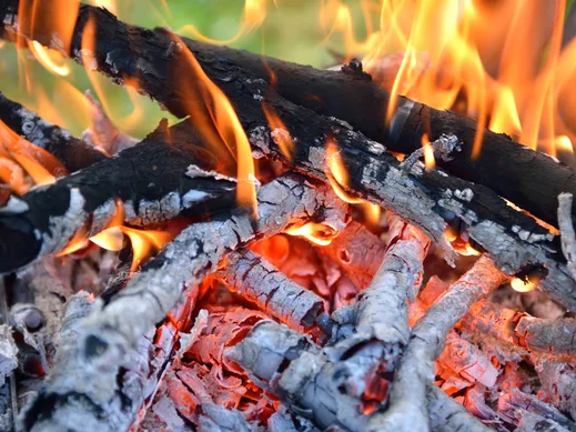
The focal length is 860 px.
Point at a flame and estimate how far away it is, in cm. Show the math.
Location: (220, 126)
Edges: (178, 37), (255, 214)
Size in the image = √((255 − 178)² + (214 − 37)²) = 193 px
Actual size ≈ 15.1 cm
Depth = focal length × actual size ÷ size in the image = 860 × 15.1 ÷ 193 = 67.3 cm
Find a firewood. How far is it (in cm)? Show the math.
Location: (392, 288)
Edges: (373, 339), (413, 228)
Size in the image = √((413 − 373)² + (339 − 228)²) = 118 px
Actual size ≈ 8.1 cm
Depth = focal length × actual size ÷ size in the image = 860 × 8.1 ÷ 118 = 59.0 cm
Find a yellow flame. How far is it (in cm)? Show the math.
Location: (314, 232)
Edges: (286, 229), (336, 235)
Size in the image = √((336 − 286)² + (235 − 229)²) = 50 px
Actual size ≈ 4.1 cm
Depth = focal length × actual size ÷ size in the image = 860 × 4.1 ÷ 50 = 70.5 cm
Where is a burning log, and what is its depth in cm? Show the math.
Location: (199, 261)
Edges: (83, 343), (310, 186)
Size in the image = √((310 − 83)² + (343 − 186)²) = 276 px
Actual size ≈ 18.9 cm
Depth = focal length × actual size ÷ size in the image = 860 × 18.9 ÷ 276 = 58.9 cm
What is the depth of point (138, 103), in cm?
91.9
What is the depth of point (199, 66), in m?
0.677
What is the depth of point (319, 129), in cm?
65.5
